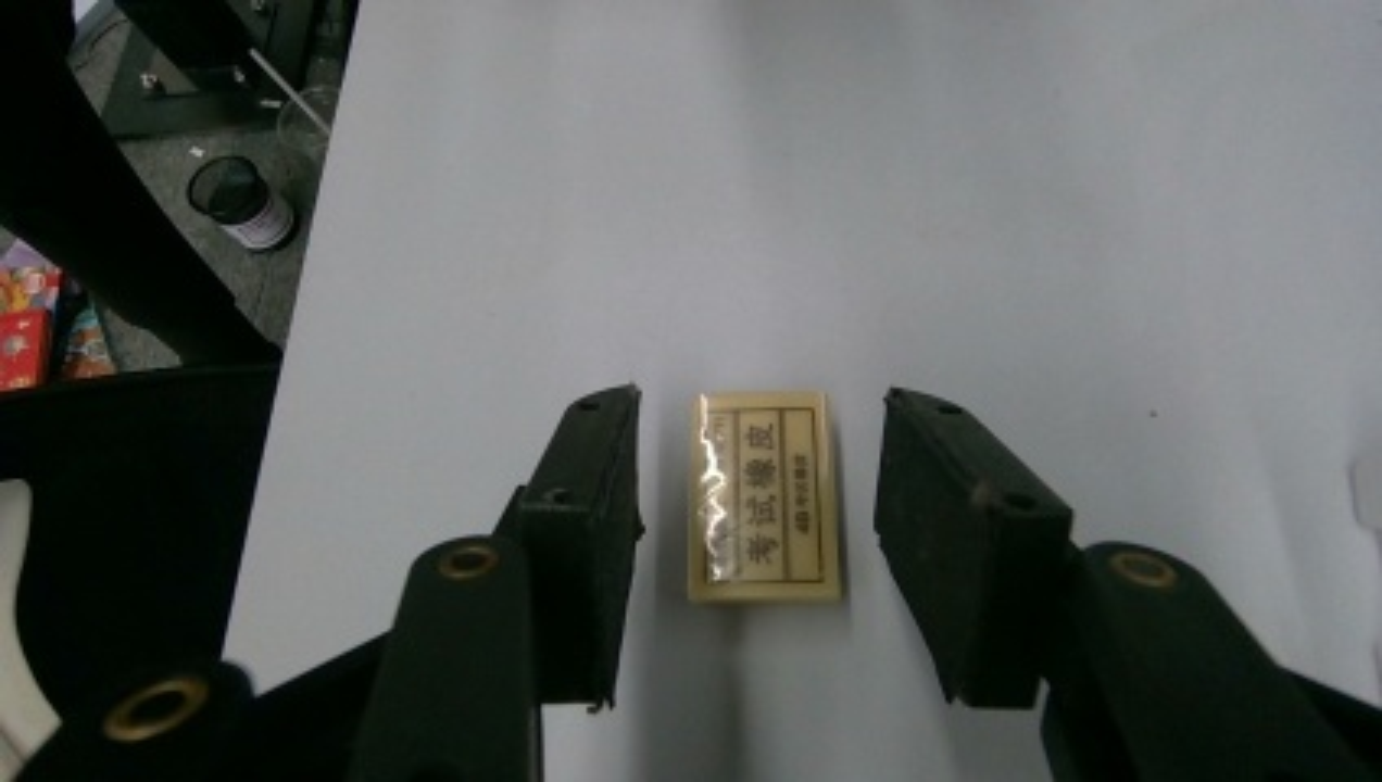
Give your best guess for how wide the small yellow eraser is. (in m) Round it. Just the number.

0.02

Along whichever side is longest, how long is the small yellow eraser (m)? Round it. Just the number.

0.03

